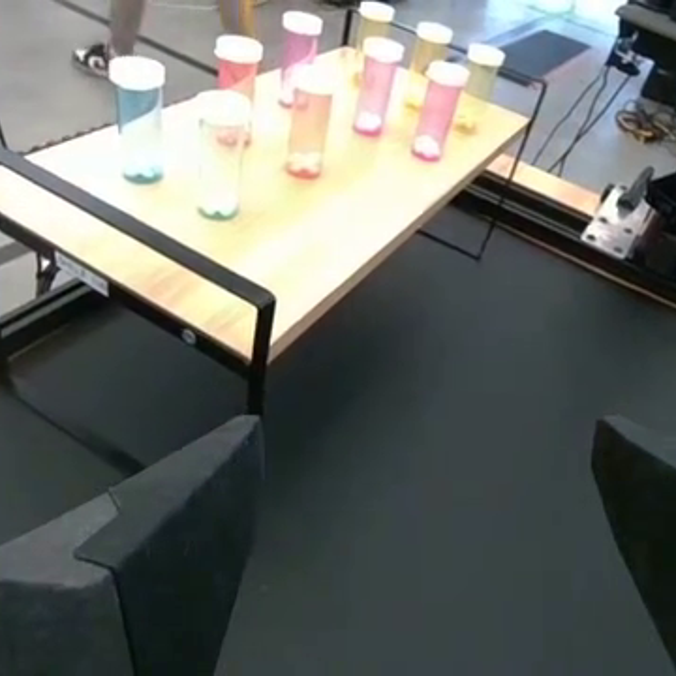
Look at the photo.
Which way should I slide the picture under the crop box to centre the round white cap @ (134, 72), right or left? right
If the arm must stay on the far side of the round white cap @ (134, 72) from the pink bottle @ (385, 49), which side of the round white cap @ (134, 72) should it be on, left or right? left
